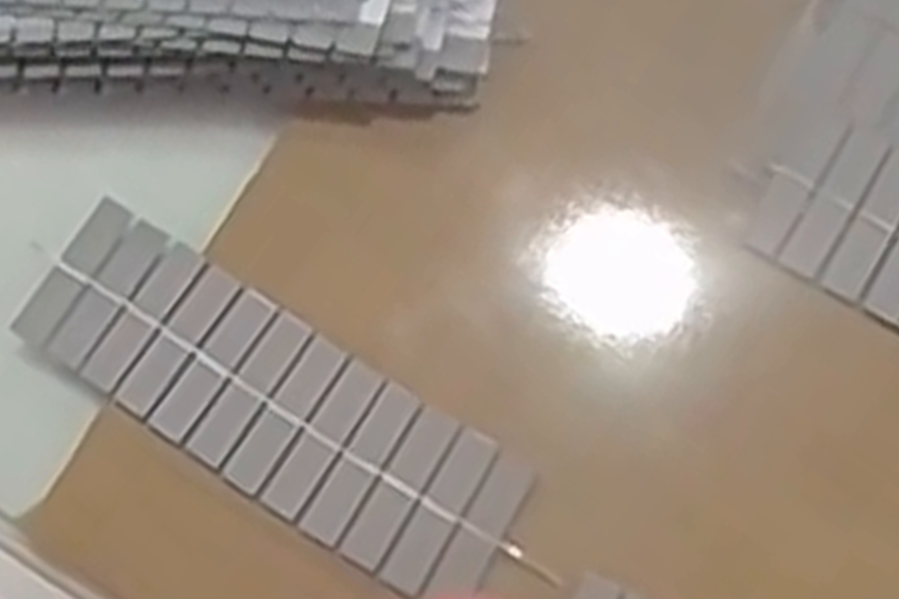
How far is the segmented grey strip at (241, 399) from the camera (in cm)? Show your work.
Edge pixels: (52, 266), (503, 554)
Actual size ≈ 12.5 cm
Size in pixels = √((503 - 52)² + (554 - 266)²) = 535 px
Focal length ≈ 1610 px
Depth = focal length × actual size / size in pixels = 1610 × 12.5 / 535 = 37.6 cm
